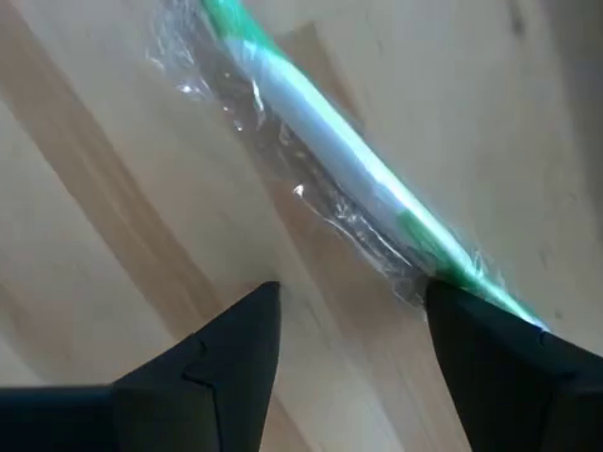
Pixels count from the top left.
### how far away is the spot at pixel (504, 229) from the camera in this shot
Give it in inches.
About 3.9 inches from the camera.

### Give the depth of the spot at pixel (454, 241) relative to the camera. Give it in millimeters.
Roughly 98 millimeters from the viewpoint.

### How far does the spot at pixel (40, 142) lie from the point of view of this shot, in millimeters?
95 millimeters or so.

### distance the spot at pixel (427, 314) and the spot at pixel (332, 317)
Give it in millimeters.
Around 26 millimeters, point to point.

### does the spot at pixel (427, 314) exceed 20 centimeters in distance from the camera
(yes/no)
No.

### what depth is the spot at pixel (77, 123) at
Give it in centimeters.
Close to 9.3 centimeters.

